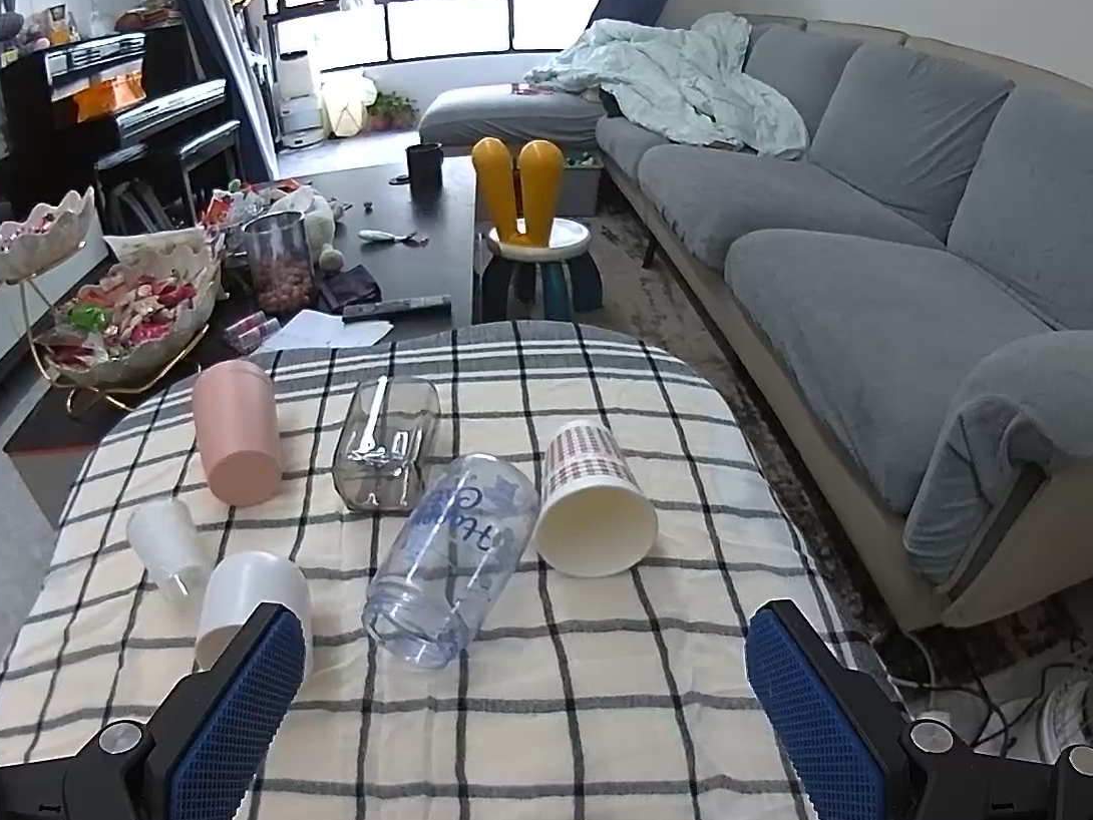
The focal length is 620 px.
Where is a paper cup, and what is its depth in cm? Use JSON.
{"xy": [596, 523], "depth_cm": 36.1}
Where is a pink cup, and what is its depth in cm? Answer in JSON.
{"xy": [234, 397], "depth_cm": 44.1}
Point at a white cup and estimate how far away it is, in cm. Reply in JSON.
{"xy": [161, 532], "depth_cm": 35.8}
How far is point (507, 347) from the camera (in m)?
0.597
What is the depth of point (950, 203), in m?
1.156
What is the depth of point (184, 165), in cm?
218.8
